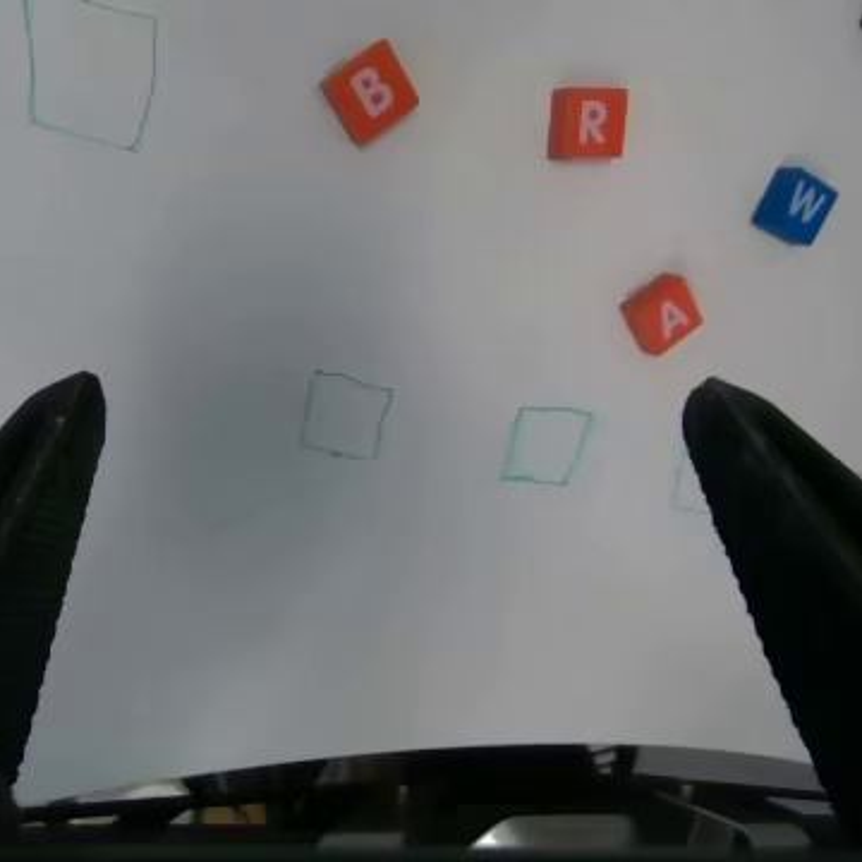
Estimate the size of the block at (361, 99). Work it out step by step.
Physical size ≈ 3.2 cm
Opposite edges: (338, 115), (404, 71)
Size in pixels = √((404 − 338)² + (115 − 71)²) = 79 px
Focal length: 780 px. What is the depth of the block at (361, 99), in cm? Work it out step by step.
Depth = focal length × physical size ÷ size in pixels = 780 × 3.2 ÷ 79 = 31.6 cm
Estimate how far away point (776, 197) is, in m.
0.385
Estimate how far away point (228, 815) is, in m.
0.428
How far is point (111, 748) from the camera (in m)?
0.391
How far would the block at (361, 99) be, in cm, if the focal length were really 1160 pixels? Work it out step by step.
Depth = focal length × physical size ÷ size in pixels = 1160 × 3.2 ÷ 79 = 47.0 cm
